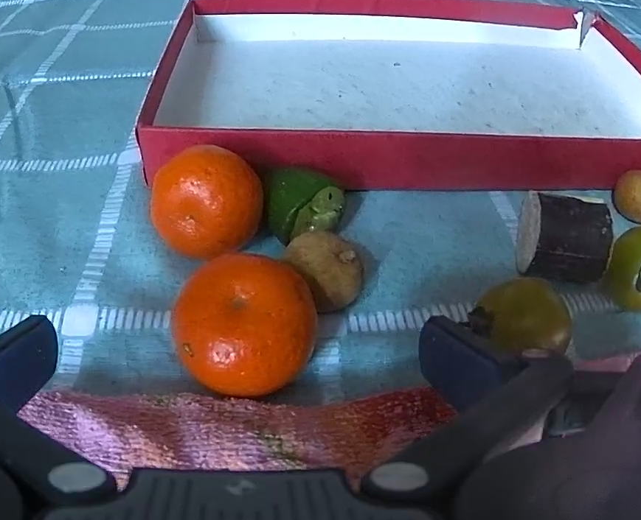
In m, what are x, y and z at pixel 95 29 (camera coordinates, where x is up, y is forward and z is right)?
(0.189, 0.396, -0.183)

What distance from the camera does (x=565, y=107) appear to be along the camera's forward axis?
32.1 centimetres

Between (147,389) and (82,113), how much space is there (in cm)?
19.7

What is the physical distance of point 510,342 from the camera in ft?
0.534

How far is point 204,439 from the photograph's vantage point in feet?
0.457

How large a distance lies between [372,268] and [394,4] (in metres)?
0.238

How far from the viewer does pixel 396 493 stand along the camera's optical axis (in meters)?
0.064

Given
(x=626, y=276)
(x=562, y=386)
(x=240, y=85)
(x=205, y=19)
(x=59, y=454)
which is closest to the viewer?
(x=59, y=454)

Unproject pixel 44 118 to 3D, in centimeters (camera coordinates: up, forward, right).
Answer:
(8.1, 28.8, -16.2)

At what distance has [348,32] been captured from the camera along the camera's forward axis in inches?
14.53

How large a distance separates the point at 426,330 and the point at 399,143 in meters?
0.113

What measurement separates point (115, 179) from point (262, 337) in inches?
5.48

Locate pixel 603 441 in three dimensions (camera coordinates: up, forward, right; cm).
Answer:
(-2.7, 6.9, 4.1)

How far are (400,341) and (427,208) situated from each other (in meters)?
0.077

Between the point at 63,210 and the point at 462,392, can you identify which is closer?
the point at 462,392

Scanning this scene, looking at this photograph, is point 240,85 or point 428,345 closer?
point 428,345

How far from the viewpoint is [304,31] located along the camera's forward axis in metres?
0.366

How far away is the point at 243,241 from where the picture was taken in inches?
8.08

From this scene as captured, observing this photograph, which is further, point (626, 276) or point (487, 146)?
point (487, 146)

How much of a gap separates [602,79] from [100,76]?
359 mm

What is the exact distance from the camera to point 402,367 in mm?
183

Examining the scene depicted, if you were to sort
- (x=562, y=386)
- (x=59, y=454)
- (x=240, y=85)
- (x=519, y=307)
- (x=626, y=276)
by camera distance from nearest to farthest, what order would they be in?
(x=59, y=454) → (x=562, y=386) → (x=519, y=307) → (x=626, y=276) → (x=240, y=85)

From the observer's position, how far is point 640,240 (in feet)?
0.620
